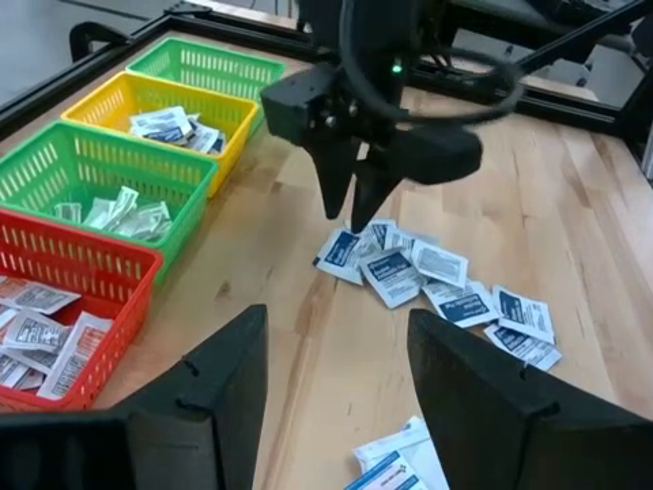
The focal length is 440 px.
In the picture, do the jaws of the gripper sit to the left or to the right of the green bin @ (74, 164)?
right
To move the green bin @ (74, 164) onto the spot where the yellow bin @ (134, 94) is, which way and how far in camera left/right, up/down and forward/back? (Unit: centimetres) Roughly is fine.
2 cm to the right, then 9 cm up, then 8 cm forward
